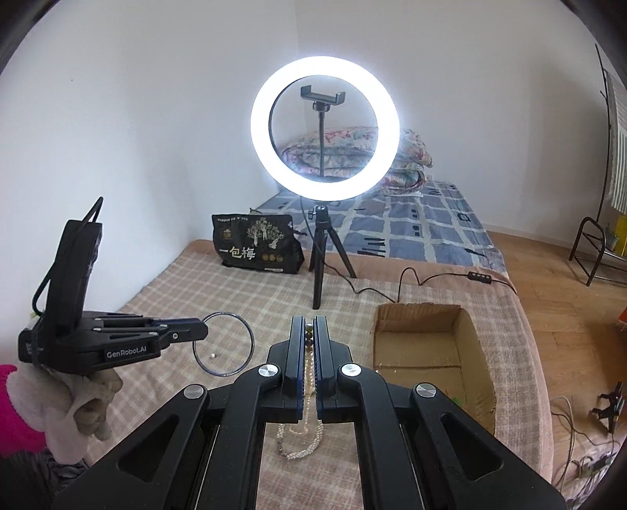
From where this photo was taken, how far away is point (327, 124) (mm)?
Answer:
1428
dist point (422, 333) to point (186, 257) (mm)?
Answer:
690
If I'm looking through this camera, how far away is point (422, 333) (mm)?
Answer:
393
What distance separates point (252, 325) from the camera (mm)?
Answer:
457
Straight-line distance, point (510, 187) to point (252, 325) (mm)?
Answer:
1790
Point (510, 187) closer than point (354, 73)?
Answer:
no
